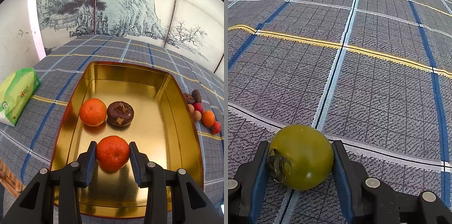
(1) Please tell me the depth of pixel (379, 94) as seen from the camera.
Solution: About 16.6 centimetres.
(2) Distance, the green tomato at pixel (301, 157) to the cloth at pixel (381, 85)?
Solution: About 10.7 centimetres.
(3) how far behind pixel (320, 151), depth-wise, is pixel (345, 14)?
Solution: About 14.9 centimetres.
